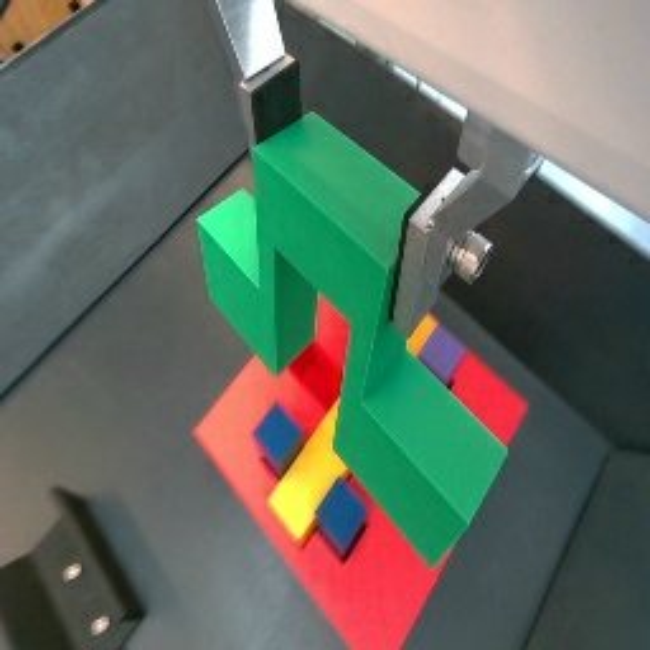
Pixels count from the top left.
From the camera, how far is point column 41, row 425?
448 millimeters
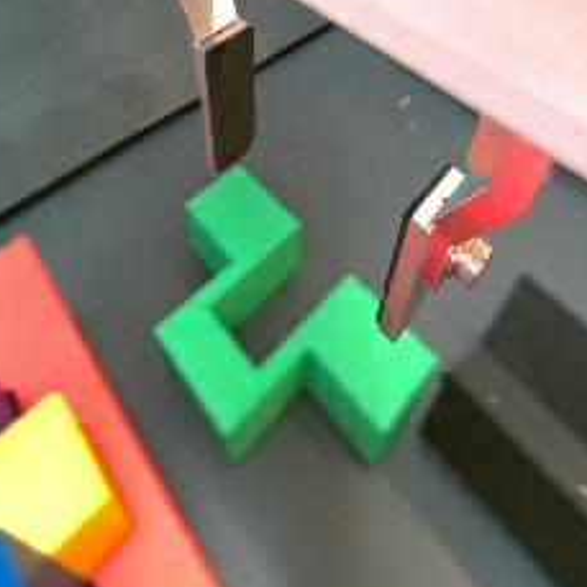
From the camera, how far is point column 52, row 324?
180 millimeters
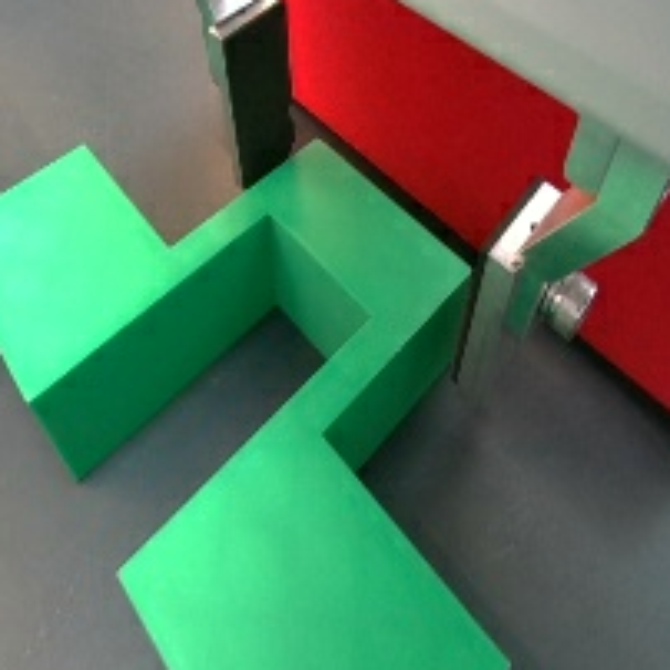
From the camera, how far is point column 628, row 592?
126 millimeters
